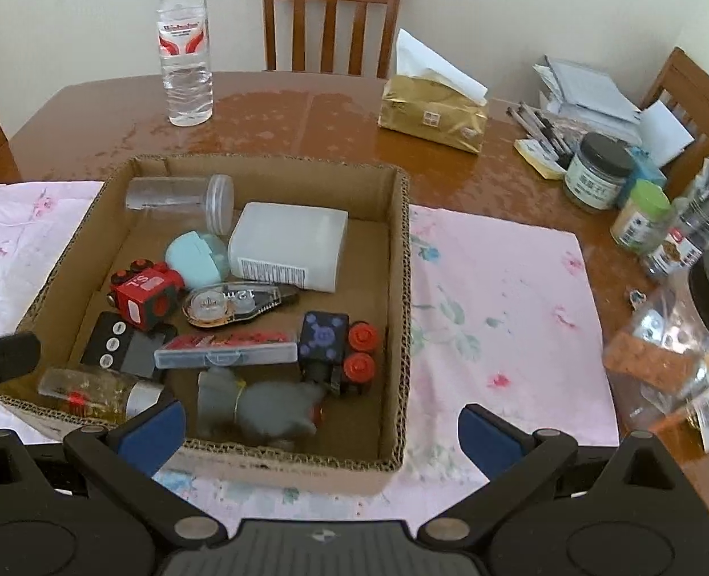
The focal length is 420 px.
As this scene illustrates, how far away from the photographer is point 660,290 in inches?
10.67

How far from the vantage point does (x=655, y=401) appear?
273 mm

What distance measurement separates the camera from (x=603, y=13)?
946mm

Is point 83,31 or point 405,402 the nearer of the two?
point 405,402

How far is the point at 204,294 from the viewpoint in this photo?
0.303 metres

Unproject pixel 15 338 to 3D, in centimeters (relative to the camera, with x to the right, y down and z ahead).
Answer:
(-13.0, 1.8, 12.5)

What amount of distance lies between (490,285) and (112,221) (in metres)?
0.343

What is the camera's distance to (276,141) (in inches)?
19.05

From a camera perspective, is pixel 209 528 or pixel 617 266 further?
pixel 617 266

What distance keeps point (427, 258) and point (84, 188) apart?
383 mm

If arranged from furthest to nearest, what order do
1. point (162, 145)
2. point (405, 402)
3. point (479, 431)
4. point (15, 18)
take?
1. point (15, 18)
2. point (162, 145)
3. point (405, 402)
4. point (479, 431)

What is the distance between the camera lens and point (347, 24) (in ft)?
3.448

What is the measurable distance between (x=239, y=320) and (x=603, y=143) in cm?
45.5

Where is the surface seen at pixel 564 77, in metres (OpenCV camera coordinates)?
(0.616, -0.610, 1.012)

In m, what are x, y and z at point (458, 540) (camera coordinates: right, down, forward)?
(0.016, 0.037, 0.053)

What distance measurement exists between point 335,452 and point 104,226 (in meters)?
0.262

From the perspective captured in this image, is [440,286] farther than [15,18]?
No

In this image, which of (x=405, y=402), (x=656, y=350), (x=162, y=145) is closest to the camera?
(x=405, y=402)

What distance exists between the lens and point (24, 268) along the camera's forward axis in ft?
1.091

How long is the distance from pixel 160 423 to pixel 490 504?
0.090m

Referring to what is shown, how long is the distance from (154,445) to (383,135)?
0.482 m

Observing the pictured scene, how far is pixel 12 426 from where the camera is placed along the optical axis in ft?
0.796

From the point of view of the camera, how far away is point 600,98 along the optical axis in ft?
3.152
